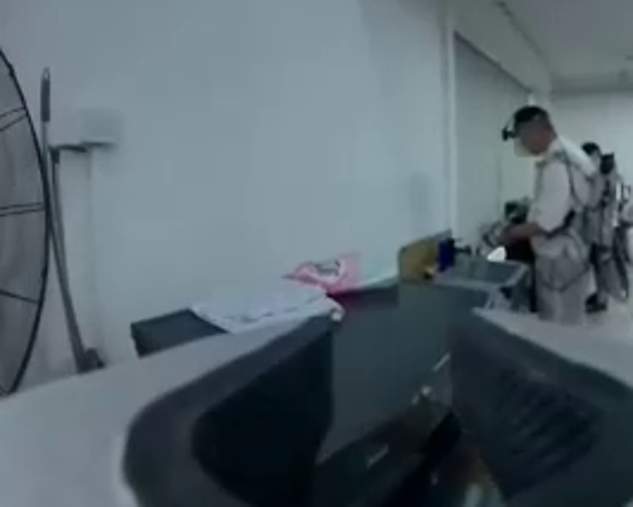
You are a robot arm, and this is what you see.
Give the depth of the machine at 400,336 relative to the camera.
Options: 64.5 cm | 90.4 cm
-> 64.5 cm
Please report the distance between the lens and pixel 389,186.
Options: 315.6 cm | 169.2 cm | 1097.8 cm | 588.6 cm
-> 169.2 cm
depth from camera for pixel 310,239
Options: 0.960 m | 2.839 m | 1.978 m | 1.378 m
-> 1.378 m
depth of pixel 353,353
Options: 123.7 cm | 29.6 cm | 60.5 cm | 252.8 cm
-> 60.5 cm
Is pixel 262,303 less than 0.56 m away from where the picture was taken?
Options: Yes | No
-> No
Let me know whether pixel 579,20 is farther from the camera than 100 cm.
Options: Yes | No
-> Yes
